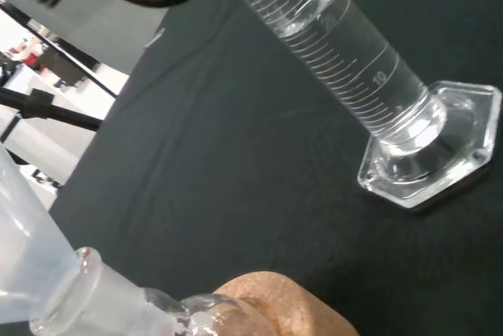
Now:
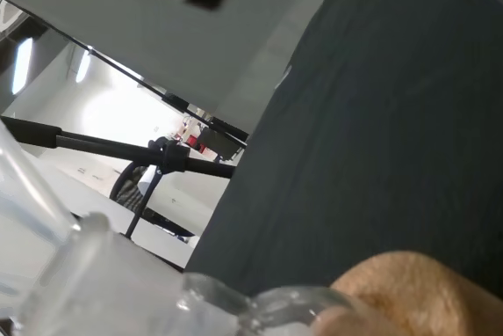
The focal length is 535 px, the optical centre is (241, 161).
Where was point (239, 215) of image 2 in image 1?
[109, 178]
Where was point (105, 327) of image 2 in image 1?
[99, 327]
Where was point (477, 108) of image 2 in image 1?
[327, 153]
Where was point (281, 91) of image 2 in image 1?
[153, 54]
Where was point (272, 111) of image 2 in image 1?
[144, 74]
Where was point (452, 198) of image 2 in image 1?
[303, 220]
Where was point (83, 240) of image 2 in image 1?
[90, 272]
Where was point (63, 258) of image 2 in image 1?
[77, 284]
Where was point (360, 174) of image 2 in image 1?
[233, 176]
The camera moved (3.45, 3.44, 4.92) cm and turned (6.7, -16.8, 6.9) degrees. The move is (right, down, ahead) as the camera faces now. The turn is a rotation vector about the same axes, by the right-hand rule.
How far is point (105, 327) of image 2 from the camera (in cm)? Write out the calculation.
In image 1: (99, 327)
Lens distortion: small
Without the rotation = (99, 327) rotated by (-6.7, 16.8, -6.9) degrees = (281, 400)
Shift in x = 281 - 105 = 176 px
Pixels from centre = 281 - 241 = 40 px
Depth = (focal length * move right - pixels from centre * move ahead) / shift = (535 * 3.45 - 40 * 4.92) / 176 = (1845.75 - 196.8) / 176 = 1648.95 / 176 = 9.4 cm
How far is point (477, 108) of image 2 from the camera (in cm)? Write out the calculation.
In image 1: (327, 153)
Lens distortion: small
Without the rotation = (327, 153) rotated by (-6.7, 16.8, -6.9) degrees = (504, 197)
Shift in y = 197 - 108 = 89 px
Pixels from centre = 197 - 161 = 36 px
Depth = (focal length * move down - pixels from centre * move ahead) / shift = (535 * 3.44 - 36 * 4.92) / 89 = (1840.4 - 177.12) / 89 = 1663.28 / 89 = 18.7 cm
